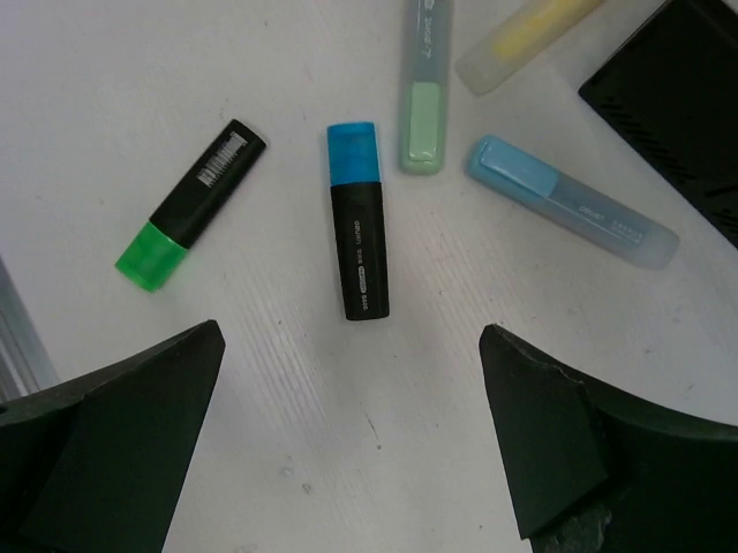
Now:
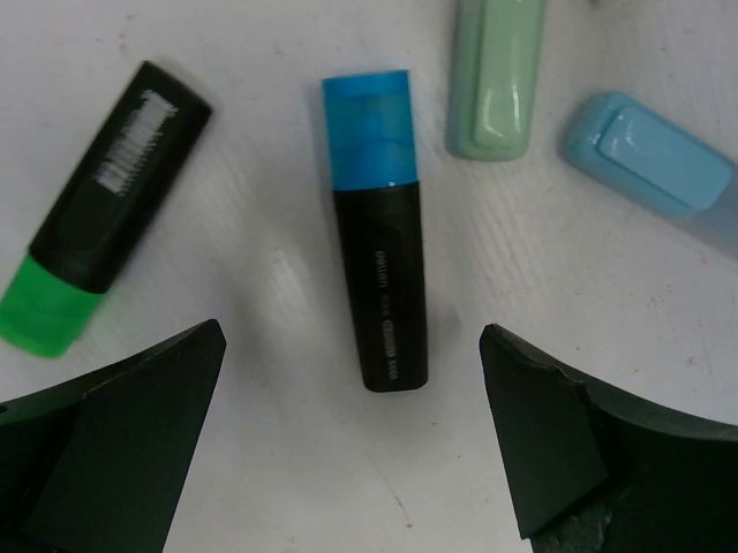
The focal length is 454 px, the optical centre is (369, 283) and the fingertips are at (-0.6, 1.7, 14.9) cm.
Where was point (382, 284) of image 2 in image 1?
[357, 242]
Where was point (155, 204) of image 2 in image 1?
[228, 194]
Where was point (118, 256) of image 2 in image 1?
[201, 224]
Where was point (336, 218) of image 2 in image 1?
[331, 204]
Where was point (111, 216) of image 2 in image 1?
[203, 198]
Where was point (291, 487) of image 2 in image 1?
[292, 409]
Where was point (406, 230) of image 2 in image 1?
[371, 208]
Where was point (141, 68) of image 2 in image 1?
[230, 122]
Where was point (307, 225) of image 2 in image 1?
[314, 214]
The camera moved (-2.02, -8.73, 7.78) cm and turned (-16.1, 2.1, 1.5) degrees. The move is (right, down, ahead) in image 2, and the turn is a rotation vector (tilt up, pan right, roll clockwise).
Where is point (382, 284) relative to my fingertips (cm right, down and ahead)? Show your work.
In image 1: (357, 242)
Lens distortion: small
Without the rotation = (357, 242) rotated by (16.1, -2.1, -1.5) degrees = (336, 107)
Shift in y = 107 − 284 = -177 px
Pixels from centre = 107 − 283 = -176 px
Depth = (focal length × move down − pixels from centre × move ahead) ÷ shift = (454 × (-8.73) − (-176) × 7.78) ÷ (-177) = (-3963.42 − (-1369.28)) ÷ (-177) = -2594.14 ÷ (-177) = 14.7 cm
Right of the camera = (x − centre x) × depth ÷ focal length = (382 − 369) × 14.7 ÷ 454 = 0.4 cm
Down from the camera = (y − centre y) × depth ÷ focal length = (284 − 283) × 14.7 ÷ 454 = 0.0 cm
From the fingertips = (right, down, depth) − fingertips = (0.4, 0.0, 14.7) − (-0.6, 1.7, 14.9) = (1.0, -1.7, -0.2) cm
Between the fingers? maybe
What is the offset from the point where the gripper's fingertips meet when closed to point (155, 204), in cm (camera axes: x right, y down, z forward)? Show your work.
In image 1: (228, 194)
Lens distortion: small
Without the rotation = (228, 194) rotated by (16.1, -2.1, -1.5) degrees = (189, 52)
Shift in y = 52 − 204 = -152 px
Pixels from centre = 52 − 283 = -231 px
Depth = (focal length × move down − pixels from centre × move ahead) ÷ shift = (454 × (-8.73) − (-231) × 7.78) ÷ (-152) = (-3963.42 − (-1797.18)) ÷ (-152) = -2166.24 ÷ (-152) = 14.3 cm
Right of the camera = (x − centre x) × depth ÷ focal length = (155 − 369) × 14.3 ÷ 454 = -6.7 cm
Down from the camera = (y − centre y) × depth ÷ focal length = (204 − 283) × 14.3 ÷ 454 = -2.5 cm
From the fingertips = (right, down, depth) − fingertips = (-6.7, -2.5, 14.3) − (-0.6, 1.7, 14.9) = (-6.1, -4.2, -0.6) cm
Between the fingers? no
